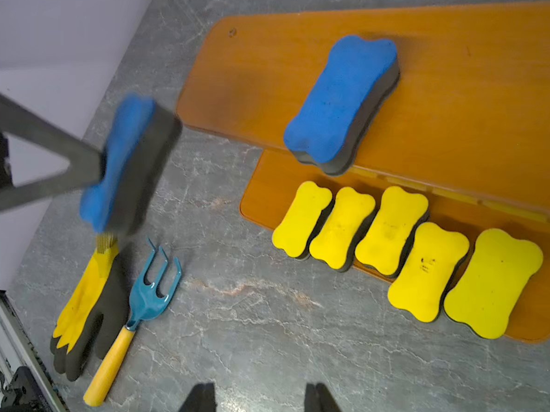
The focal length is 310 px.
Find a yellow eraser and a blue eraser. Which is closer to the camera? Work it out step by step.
Yellow eraser: pixel (505, 260), depth ≈ 22.4 cm
Blue eraser: pixel (360, 75), depth ≈ 16.6 cm
Comparison: 16.6 < 22.4
Closer to the camera: blue eraser
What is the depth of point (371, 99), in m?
0.166
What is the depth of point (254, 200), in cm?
37.4
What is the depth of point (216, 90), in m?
0.250
